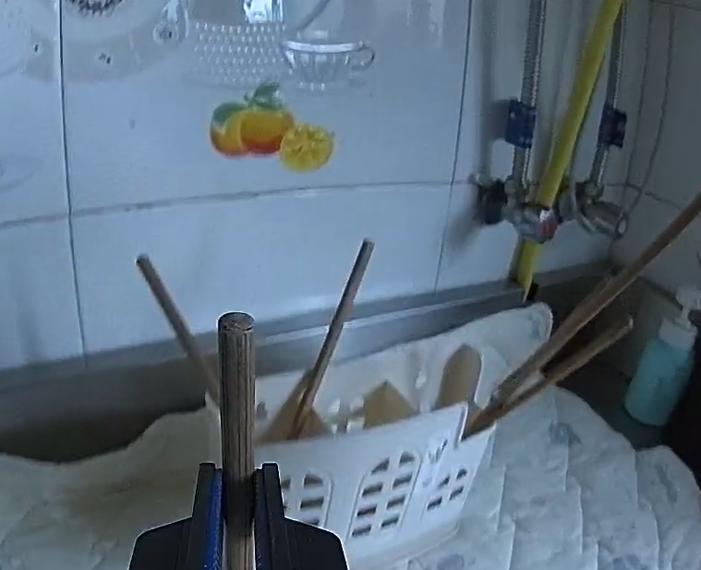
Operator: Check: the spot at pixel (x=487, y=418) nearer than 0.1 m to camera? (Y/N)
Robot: N
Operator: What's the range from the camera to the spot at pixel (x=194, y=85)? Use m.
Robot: The depth is 0.352 m.
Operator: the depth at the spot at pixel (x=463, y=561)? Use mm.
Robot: Depth: 389 mm.
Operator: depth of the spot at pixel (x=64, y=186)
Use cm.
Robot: It's 32.8 cm away.
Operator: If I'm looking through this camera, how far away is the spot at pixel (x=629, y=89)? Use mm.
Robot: Close to 619 mm.
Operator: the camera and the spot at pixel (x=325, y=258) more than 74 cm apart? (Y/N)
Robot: N
